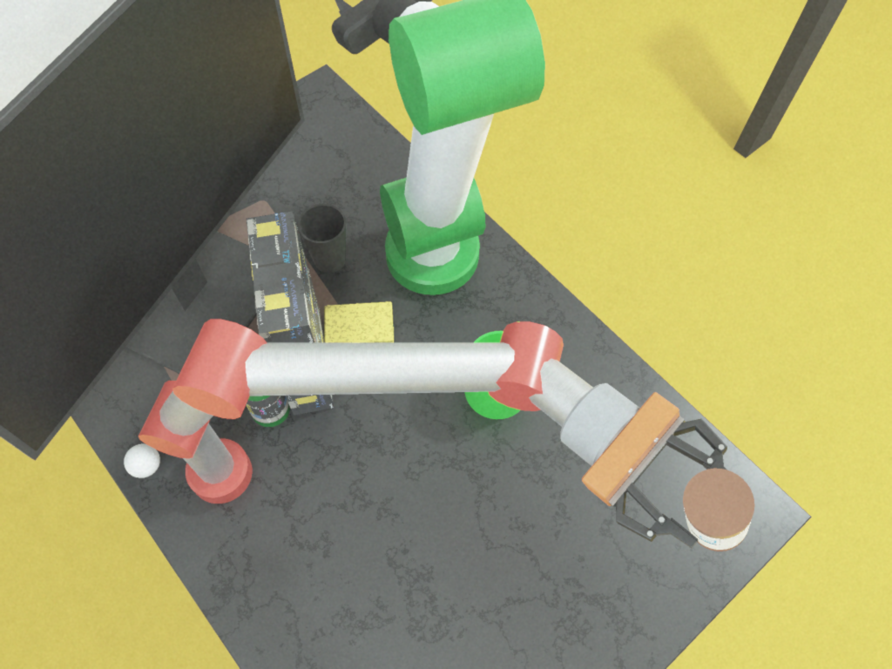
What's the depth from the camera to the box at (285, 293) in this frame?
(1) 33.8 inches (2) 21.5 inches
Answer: 1
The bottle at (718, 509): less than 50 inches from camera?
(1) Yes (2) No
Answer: 1
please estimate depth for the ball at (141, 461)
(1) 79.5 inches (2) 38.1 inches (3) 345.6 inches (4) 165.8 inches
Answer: 2
